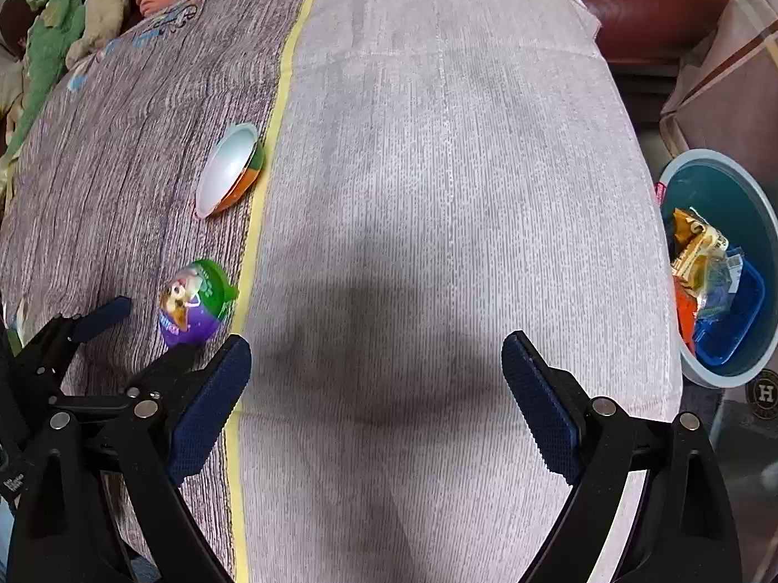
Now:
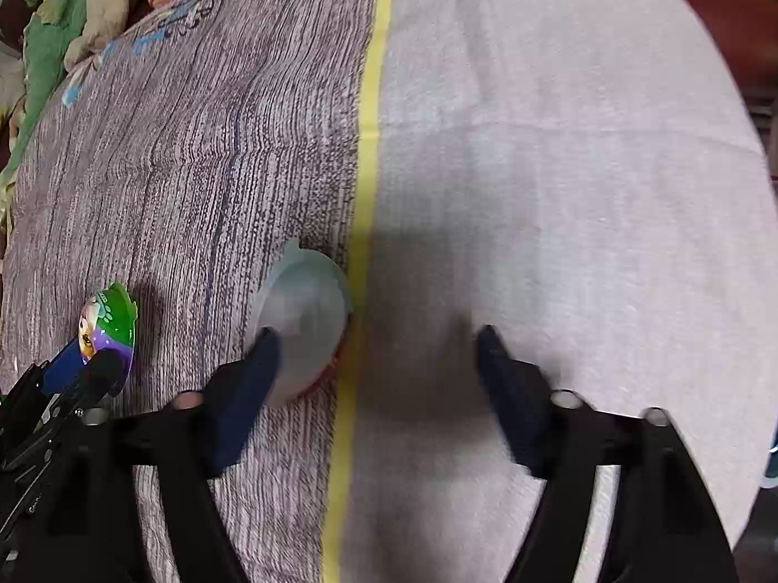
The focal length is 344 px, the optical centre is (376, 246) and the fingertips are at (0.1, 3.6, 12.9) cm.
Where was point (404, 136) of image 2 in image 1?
[305, 71]
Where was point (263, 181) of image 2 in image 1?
[222, 107]
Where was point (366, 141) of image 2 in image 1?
[284, 78]
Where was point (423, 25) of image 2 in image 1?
[329, 11]
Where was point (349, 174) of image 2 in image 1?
[272, 96]
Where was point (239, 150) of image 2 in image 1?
[208, 94]
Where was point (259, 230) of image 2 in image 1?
[216, 133]
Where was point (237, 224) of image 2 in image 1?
[202, 134]
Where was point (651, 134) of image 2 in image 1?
[471, 49]
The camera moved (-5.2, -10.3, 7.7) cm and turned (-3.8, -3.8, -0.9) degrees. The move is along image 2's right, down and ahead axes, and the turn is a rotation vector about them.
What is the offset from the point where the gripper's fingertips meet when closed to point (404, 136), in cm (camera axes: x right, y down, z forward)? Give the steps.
Same point in image 1: (305, 71)
Lens distortion: too large to triangulate
Depth ≈ 16.3 cm
Right of the camera ≈ 1.4 cm
Down from the camera ≈ -5.4 cm
From the fingertips = (right, down, depth) - fingertips = (1.4, -5.4, 16.3) - (0.1, 3.6, 12.9) = (1.3, -9.0, 3.4) cm
Would the fingertips close on that exact spot? no
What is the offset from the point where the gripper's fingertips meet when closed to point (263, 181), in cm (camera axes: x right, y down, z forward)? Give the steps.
Same point in image 1: (222, 107)
Lens distortion: too large to triangulate
Depth ≈ 18.3 cm
Right of the camera ≈ -6.3 cm
Down from the camera ≈ -3.6 cm
From the fingertips = (right, down, depth) - fingertips = (-6.3, -3.6, 18.3) - (0.1, 3.6, 12.9) = (-6.4, -7.2, 5.4) cm
Would the fingertips close on that exact spot? no
